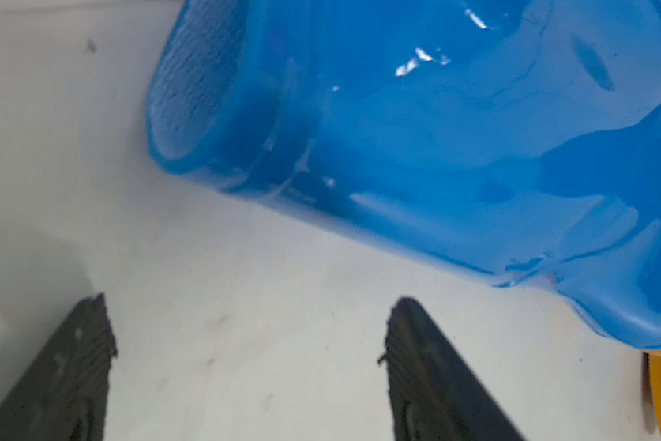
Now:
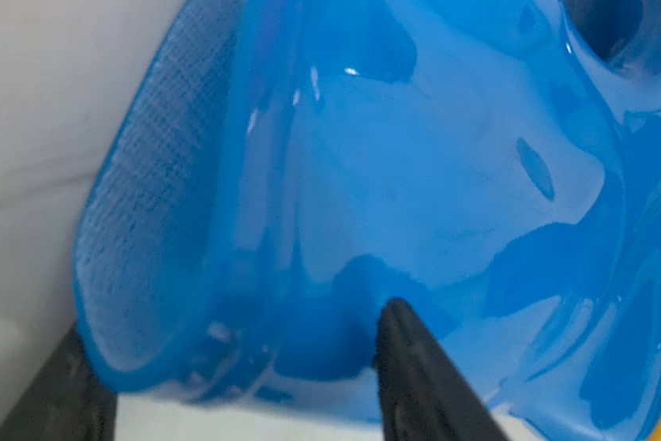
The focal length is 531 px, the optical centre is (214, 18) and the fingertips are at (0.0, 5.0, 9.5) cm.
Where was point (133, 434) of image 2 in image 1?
[213, 230]
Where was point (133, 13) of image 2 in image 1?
out of view
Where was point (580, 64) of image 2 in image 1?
out of view
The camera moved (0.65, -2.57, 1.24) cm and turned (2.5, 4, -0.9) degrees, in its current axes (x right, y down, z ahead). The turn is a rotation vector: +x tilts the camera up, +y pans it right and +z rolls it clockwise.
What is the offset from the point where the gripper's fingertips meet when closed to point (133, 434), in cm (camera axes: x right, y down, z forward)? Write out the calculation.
In image 1: (213, 230)
Lens distortion: small
Corrected for the turn = (213, 230) rotated by (-2.5, -4, 0.9) degrees = (172, 258)
Parallax in y = 258 - 434 = -176 px
Pixels from centre = 258 - 18 = 240 px
Depth = (focal length · move down - pixels from centre · move ahead) / parallax = (531 · (-2.57) - 240 · 1.24) / (-176) = (-1364.67 - 297.6) / (-176) = -1662.27 / (-176) = 9.4 cm
Right of the camera ≈ -1.5 cm
Down from the camera ≈ 6.9 cm
From the fingertips = (right, down, depth) - fingertips = (-1.5, 6.9, 9.4) - (0.0, 5.0, 9.5) = (-1.5, 1.9, -0.1) cm
If I closed now, would that point be between the fingertips? maybe
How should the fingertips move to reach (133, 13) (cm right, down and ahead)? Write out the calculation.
In image 1: out of view, so can't triangulate
Depth ≈ 10.0 cm
Right of the camera = (x - centre x) · depth / focal length = (133 - 214) · 10.0 / 531 = -1.5 cm
Down from the camera = (y - centre y) · depth / focal length = (13 - 18) · 10.0 / 531 = -0.1 cm
From the fingertips = (right, down, depth) - fingertips = (-1.5, -0.1, 10.0) - (0.0, 5.0, 9.5) = (-1.5, -5.1, 0.5) cm
If I closed now, would that point be between the fingertips? no
